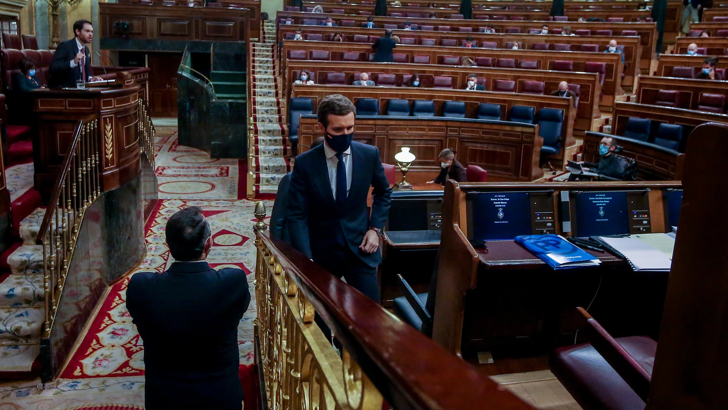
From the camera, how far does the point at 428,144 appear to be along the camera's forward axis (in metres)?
8.12

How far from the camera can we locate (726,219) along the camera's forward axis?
0.66m

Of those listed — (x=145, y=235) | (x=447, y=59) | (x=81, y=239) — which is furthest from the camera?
(x=447, y=59)

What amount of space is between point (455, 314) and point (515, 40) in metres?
10.1

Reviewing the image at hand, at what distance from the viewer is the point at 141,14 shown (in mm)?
12344

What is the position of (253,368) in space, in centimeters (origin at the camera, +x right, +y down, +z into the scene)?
(-62, 91, 327)

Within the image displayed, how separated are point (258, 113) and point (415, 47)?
10.9ft

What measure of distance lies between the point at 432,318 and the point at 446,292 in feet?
0.64

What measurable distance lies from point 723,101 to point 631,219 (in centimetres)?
556

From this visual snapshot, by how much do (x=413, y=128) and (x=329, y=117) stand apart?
5948mm

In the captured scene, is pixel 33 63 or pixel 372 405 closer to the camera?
pixel 372 405

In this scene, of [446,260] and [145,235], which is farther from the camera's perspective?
[145,235]

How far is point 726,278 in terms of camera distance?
656 mm

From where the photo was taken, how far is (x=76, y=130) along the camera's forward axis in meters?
3.76

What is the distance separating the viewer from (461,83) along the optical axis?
9656 mm

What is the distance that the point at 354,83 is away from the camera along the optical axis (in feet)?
29.7

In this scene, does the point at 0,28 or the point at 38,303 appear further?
the point at 0,28

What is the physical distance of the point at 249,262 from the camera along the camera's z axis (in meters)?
5.05

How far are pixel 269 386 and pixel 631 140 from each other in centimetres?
604

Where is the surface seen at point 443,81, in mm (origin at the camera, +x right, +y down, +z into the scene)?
(1283, -1987, 9359)

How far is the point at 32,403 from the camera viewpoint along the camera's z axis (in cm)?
301

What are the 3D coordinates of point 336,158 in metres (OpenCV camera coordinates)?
(-0.11, -0.18, 2.29)

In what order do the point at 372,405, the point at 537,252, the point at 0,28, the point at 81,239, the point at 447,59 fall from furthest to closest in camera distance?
the point at 447,59 → the point at 0,28 → the point at 81,239 → the point at 537,252 → the point at 372,405
